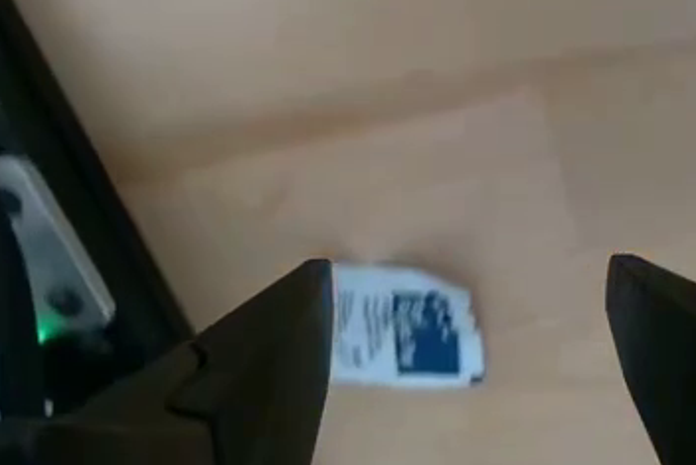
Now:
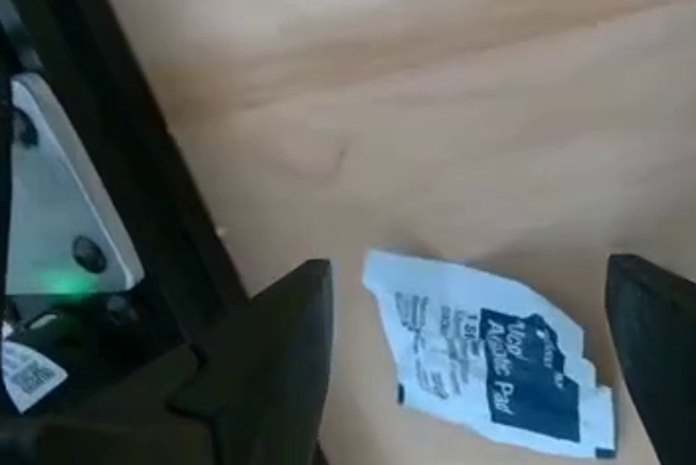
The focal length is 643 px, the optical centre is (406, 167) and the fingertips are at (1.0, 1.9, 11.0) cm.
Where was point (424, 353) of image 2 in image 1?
[348, 333]
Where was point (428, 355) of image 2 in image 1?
[351, 334]
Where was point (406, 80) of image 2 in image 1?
[328, 142]
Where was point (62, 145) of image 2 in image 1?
[48, 211]
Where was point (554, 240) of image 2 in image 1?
[438, 237]
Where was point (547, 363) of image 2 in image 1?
[439, 323]
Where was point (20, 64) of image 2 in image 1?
out of view
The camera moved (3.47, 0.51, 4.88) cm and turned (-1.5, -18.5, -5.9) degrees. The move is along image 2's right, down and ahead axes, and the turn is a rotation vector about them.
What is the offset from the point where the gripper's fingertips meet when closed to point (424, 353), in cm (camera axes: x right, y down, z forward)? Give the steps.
Same point in image 1: (348, 333)
Lens distortion: small
With the camera's turn undone = (348, 333) rotated by (1.5, 18.5, 5.9) degrees = (541, 322)
Parallax in x = 541 − 424 = 117 px
Pixels from centre = 541 − 406 = 135 px
Depth = (focal length × move right − pixels from centre × move ahead) / parallax = (643 × 3.47 − 135 × 4.88) / 117 = (2231.21 − 658.8) / 117 = 1572.41 / 117 = 13.4 cm
Right of the camera = (x − centre x) × depth / focal length = (424 − 406) × 13.4 / 643 = 0.4 cm
Down from the camera = (y − centre y) × depth / focal length = (353 − 167) × 13.4 / 643 = 3.9 cm
From the fingertips = (right, down, depth) − fingertips = (0.4, 3.9, 13.4) − (1.0, 1.9, 11.0) = (-0.6, 2.0, 2.4) cm
Would the fingertips close on that exact spot? no
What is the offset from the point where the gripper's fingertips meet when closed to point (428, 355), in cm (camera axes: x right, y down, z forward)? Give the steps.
Same point in image 1: (351, 334)
Lens distortion: small
With the camera's turn undone = (351, 334) rotated by (1.5, 18.5, 5.9) degrees = (544, 324)
Parallax in x = 544 − 428 = 116 px
Pixels from centre = 544 − 406 = 138 px
Depth = (focal length × move right − pixels from centre × move ahead) / parallax = (643 × 3.47 − 138 × 4.88) / 116 = (2231.21 − 673.44) / 116 = 1557.77 / 116 = 13.4 cm
Right of the camera = (x − centre x) × depth / focal length = (428 − 406) × 13.4 / 643 = 0.5 cm
Down from the camera = (y − centre y) × depth / focal length = (355 − 167) × 13.4 / 643 = 3.9 cm
From the fingertips = (right, down, depth) − fingertips = (0.5, 3.9, 13.4) − (1.0, 1.9, 11.0) = (-0.5, 2.0, 2.4) cm
Would the fingertips close on that exact spot? no
